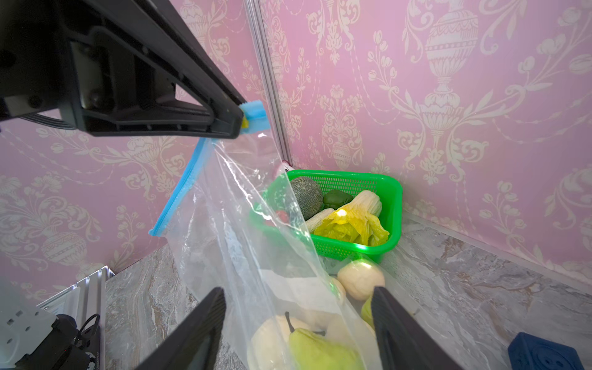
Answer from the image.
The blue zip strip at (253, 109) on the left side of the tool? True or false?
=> true
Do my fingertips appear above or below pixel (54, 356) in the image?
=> above
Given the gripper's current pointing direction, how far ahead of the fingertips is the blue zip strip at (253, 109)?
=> 2.1 inches
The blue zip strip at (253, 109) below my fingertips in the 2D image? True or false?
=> false
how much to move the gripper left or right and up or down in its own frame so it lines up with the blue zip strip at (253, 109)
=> 0.9 inches to the left and 2.8 inches up
